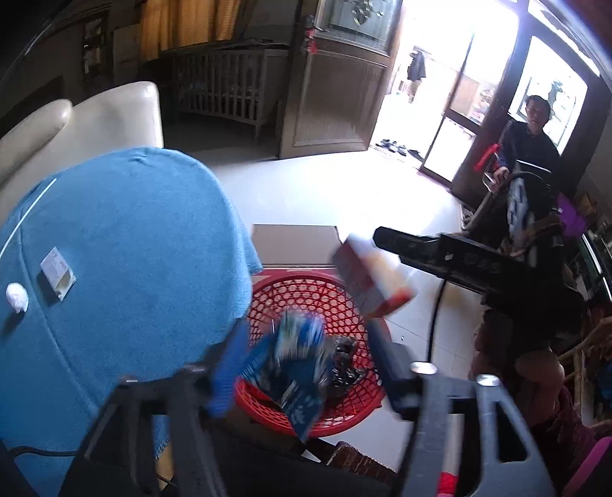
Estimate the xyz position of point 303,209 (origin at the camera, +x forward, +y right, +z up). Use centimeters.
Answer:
(129.8, -1.4, 29.6)

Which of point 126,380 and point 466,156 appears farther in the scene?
point 466,156

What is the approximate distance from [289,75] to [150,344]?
157.1 centimetres

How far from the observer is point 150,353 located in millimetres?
201

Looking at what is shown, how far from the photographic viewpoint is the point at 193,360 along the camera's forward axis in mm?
209

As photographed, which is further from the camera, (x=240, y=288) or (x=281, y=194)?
(x=281, y=194)

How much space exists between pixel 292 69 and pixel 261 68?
0.358m

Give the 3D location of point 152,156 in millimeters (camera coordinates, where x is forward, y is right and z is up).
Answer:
(442, -375, 260)

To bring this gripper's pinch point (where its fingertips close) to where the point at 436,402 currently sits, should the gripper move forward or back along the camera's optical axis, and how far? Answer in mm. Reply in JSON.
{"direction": "back", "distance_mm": 73}

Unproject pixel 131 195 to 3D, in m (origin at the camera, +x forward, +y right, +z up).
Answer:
(0.346, -0.334, 0.127)

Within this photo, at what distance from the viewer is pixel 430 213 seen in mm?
1502

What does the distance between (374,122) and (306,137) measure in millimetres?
685

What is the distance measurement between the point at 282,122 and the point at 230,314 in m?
1.550

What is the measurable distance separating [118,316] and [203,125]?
2391 mm

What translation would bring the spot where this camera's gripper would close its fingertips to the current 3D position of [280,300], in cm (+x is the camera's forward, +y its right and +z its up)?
(24.7, -4.0, -2.7)

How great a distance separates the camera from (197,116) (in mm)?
1884

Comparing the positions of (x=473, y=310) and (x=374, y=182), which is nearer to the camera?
(x=473, y=310)

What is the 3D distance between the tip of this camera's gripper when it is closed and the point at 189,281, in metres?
0.197

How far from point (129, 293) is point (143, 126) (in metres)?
0.756

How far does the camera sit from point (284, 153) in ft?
5.252

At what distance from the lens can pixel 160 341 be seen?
212mm

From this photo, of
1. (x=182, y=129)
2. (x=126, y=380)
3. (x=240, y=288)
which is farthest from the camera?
(x=182, y=129)

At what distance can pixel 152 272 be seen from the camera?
26.2cm

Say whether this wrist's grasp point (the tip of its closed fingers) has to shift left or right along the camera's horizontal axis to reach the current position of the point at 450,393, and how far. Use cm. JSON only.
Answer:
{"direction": "right", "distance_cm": 5.0}

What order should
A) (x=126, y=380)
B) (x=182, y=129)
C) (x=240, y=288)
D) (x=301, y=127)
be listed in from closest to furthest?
(x=126, y=380) < (x=240, y=288) < (x=301, y=127) < (x=182, y=129)

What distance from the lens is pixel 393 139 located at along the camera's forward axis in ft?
7.631

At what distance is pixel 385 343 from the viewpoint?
0.305 feet
